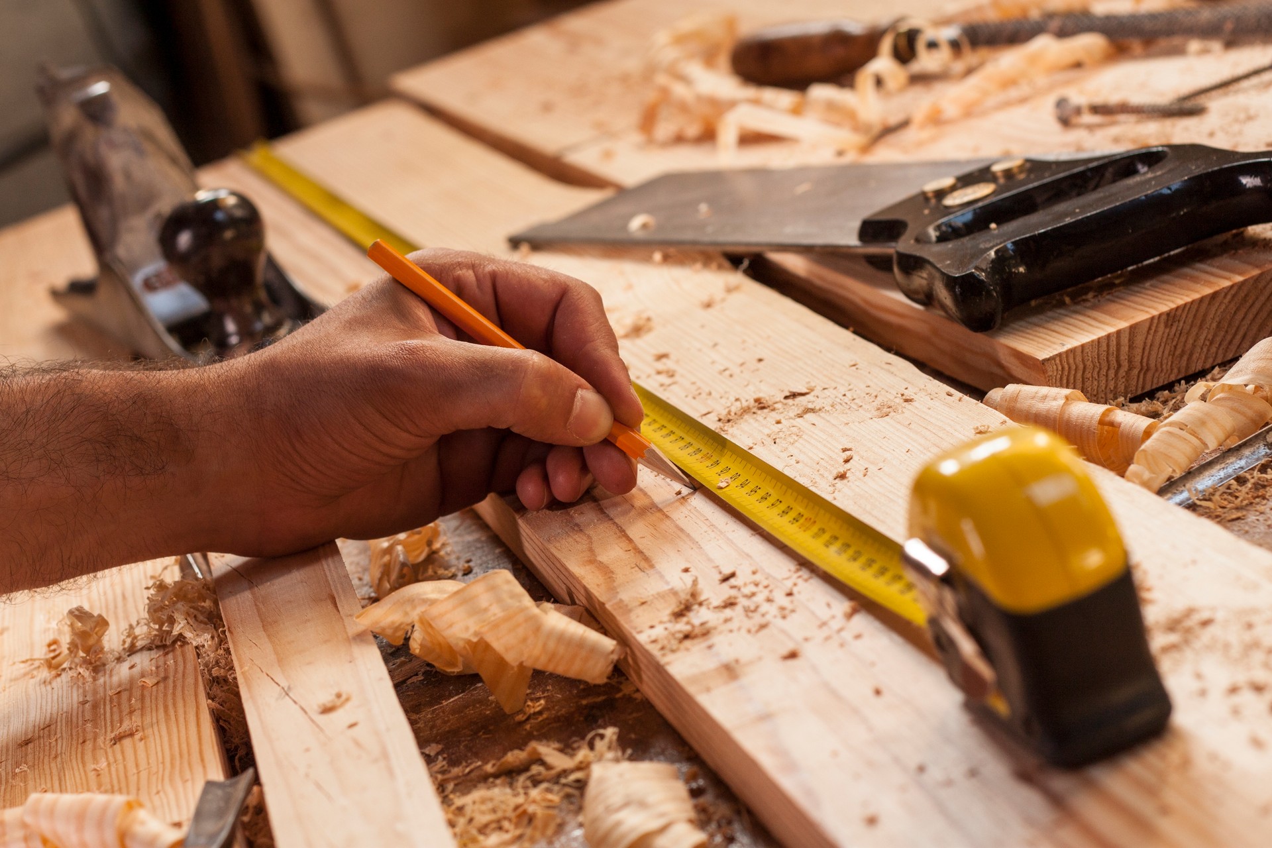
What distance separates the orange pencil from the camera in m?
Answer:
The orange pencil sits about 0.597 m away.
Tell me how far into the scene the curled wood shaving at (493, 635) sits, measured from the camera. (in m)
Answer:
The depth is 0.526 m.
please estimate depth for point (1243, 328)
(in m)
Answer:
Approximately 0.604 m.
